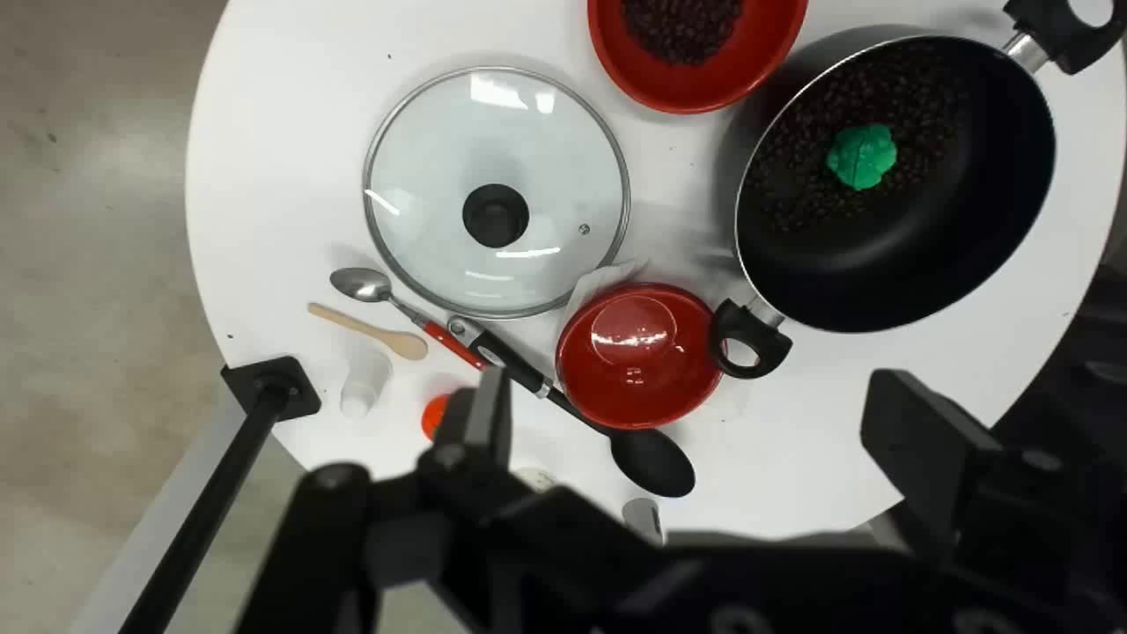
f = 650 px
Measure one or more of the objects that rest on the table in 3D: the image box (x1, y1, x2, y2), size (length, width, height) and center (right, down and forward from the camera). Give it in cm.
glass pot lid: [364, 67, 630, 319]; [24.1, 23.0, 5.9]; [-6.4, -9.5, 58.7] cm

